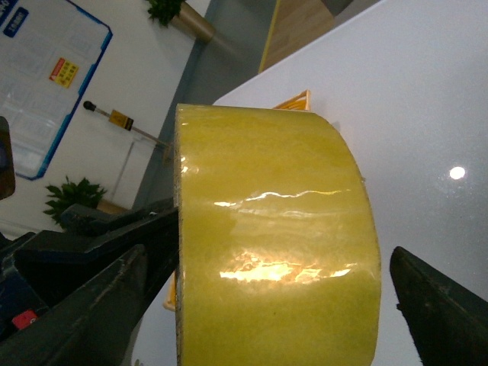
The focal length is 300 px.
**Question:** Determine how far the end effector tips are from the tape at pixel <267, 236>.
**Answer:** My estimate: 0.8 inches.

